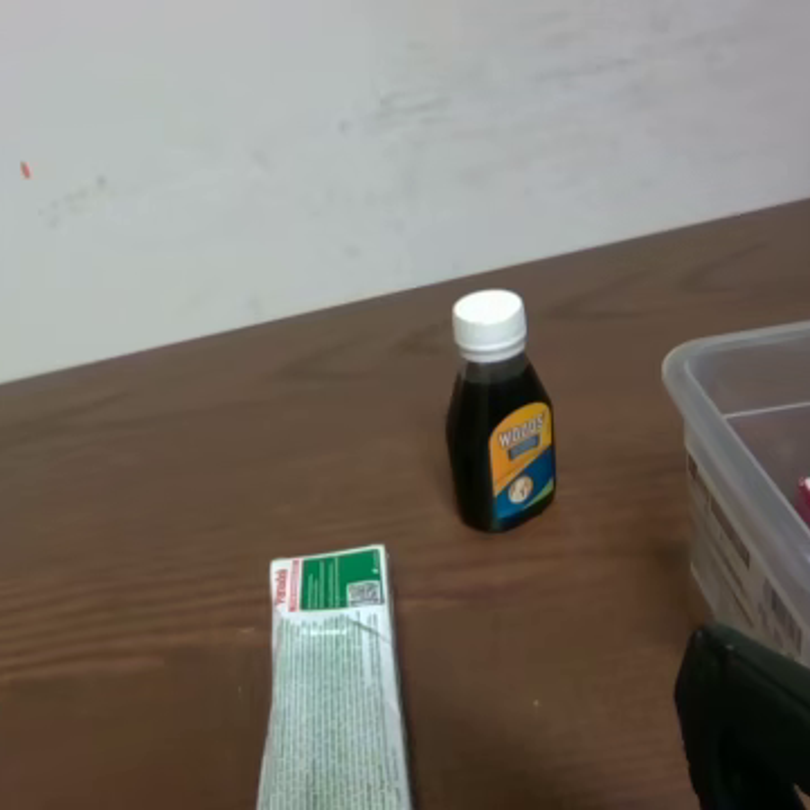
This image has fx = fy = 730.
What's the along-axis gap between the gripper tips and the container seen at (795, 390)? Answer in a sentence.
Along the tool axis, the container seen at (795, 390) sits beyond the tool tip by 0.178 m.
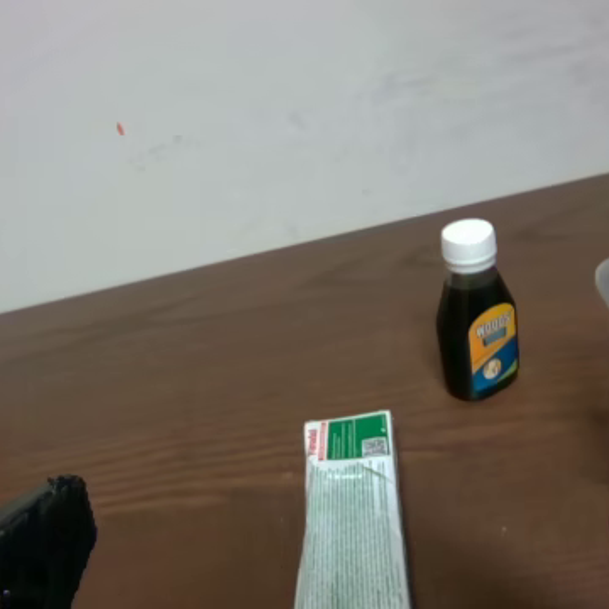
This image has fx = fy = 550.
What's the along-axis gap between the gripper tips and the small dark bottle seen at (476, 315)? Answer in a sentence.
Along the tool axis, the small dark bottle seen at (476, 315) sits beyond the tool tip by 0.213 m.
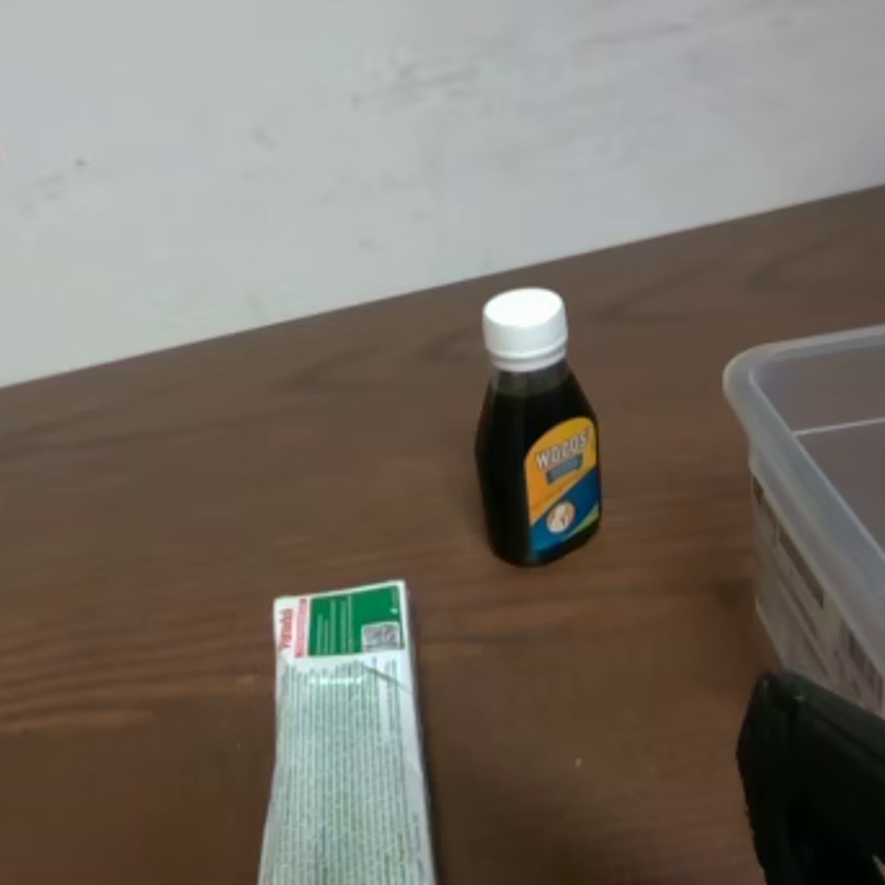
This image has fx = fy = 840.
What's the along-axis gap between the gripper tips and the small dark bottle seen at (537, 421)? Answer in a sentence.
Along the tool axis, the small dark bottle seen at (537, 421) sits beyond the tool tip by 0.212 m.
